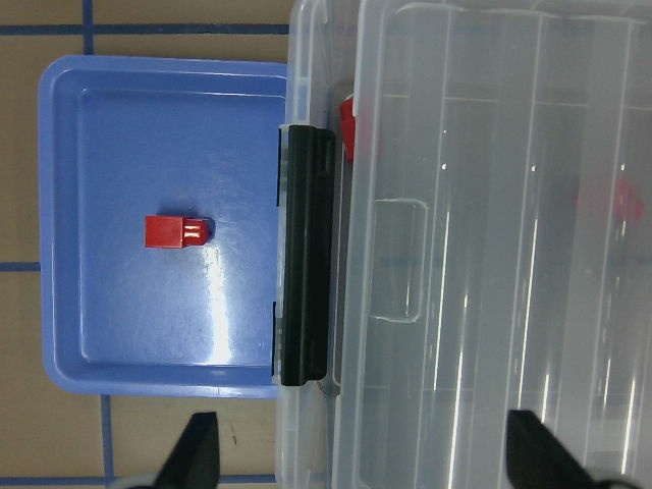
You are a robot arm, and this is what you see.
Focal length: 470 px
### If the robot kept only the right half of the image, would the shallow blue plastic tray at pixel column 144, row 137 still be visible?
no

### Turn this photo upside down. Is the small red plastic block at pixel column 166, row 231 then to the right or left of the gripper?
right

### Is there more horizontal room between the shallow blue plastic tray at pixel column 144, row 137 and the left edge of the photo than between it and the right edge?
no

